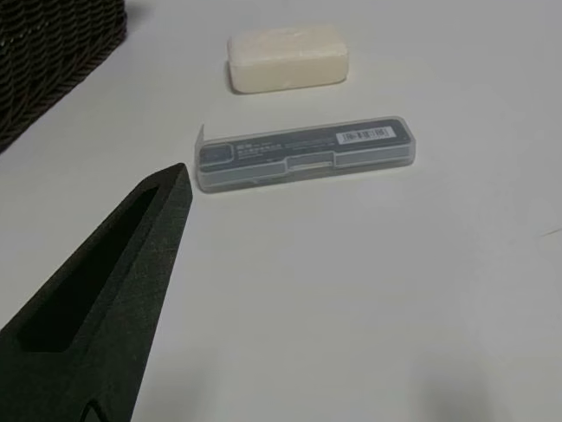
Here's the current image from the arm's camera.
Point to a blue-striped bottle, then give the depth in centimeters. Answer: not visible
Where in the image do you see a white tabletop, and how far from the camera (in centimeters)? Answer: (402, 323), 26.0 cm
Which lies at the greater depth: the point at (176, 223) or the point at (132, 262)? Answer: the point at (176, 223)
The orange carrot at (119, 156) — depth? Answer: not visible
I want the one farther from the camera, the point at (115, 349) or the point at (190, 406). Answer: the point at (190, 406)
